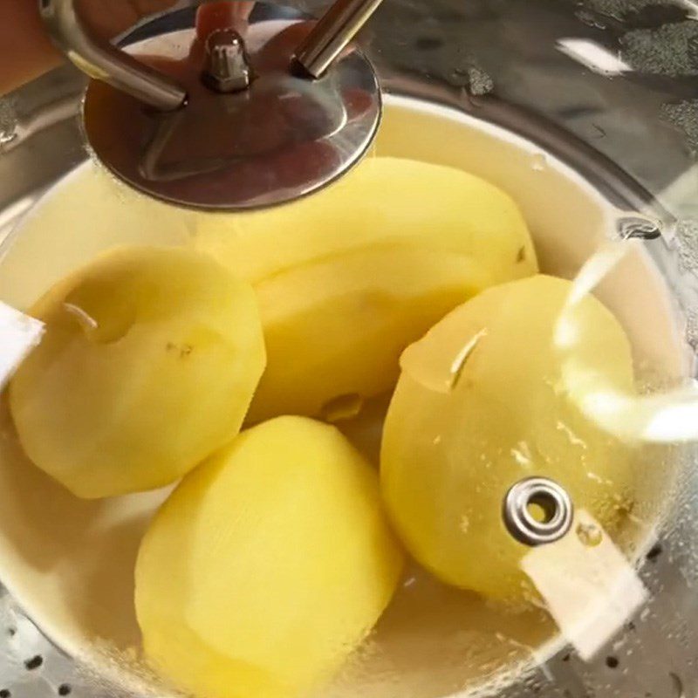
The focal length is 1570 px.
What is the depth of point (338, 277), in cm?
40.3
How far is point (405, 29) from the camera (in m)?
0.48
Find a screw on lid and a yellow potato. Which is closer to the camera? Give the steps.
Screw on lid: pixel (547, 508), depth: about 36.3 cm
Yellow potato: pixel (377, 222), depth: about 40.5 cm
Depths: 36.3 < 40.5
Answer: screw on lid
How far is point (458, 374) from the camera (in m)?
0.37
